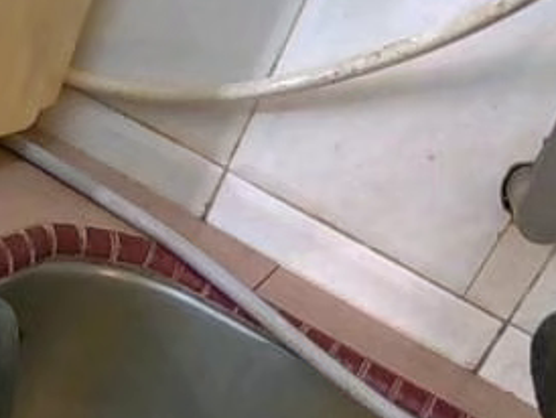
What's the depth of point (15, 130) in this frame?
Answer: 43.6 cm
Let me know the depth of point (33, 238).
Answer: 38.2 cm
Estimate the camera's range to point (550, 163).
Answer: 39.6 cm
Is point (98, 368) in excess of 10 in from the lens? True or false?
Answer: true
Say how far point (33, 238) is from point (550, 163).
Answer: 25.0 cm
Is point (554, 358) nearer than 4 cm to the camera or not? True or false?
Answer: false
